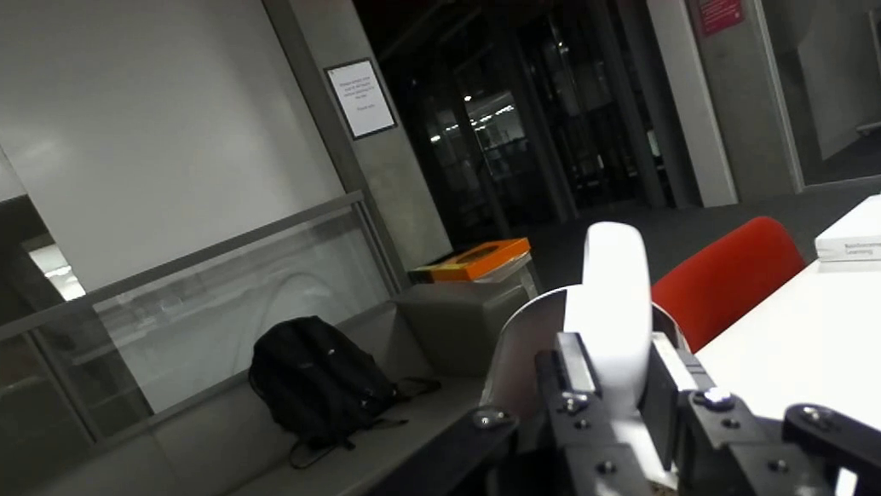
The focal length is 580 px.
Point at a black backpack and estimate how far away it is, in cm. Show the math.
Pixel: (321, 384)
Opposite edges: (269, 409), (371, 358)
Apparent span = sqrt((371 - 269)^2 + (409 - 358)^2) = 114 px
Actual span: about 35.2 cm
Distance = focal length * actual span / apparent span = 580 * 35.2 / 114 = 179.1 cm
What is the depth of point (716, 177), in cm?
442.9
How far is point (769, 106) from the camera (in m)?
3.976
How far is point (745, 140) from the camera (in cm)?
419.6
